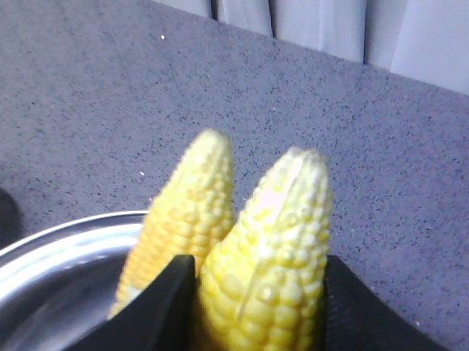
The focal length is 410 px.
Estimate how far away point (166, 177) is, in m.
0.414
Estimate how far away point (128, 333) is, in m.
0.076
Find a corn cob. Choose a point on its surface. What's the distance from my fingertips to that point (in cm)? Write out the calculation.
Where the fingertips would meet: pixel (258, 283), depth ≈ 12.0 cm
Corn cob: pixel (259, 303), depth ≈ 9.6 cm
Forward = object depth − fingertip depth = 9.6 − 12.0 = -2.4 cm
Right of the fingertips ≈ 0.0 cm
Down from the fingertips ≈ -0.1 cm
Straight-line distance = √(forward² + right² + down²) = √((-2.4)² + 0.0² + (-0.1)²) = 2.4 cm
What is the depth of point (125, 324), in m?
0.079
